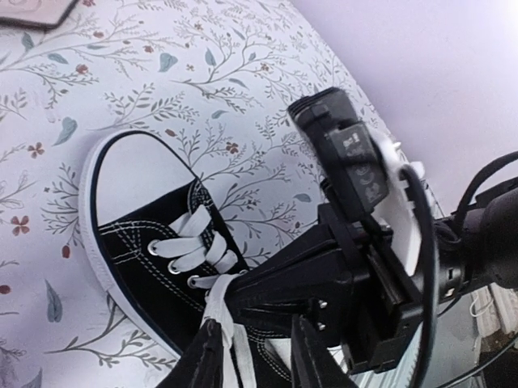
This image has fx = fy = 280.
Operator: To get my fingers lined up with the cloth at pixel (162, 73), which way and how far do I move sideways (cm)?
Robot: Estimate: 9.3 centimetres left.
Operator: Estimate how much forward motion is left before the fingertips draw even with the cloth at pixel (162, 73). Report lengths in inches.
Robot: Around 8.1 inches forward.
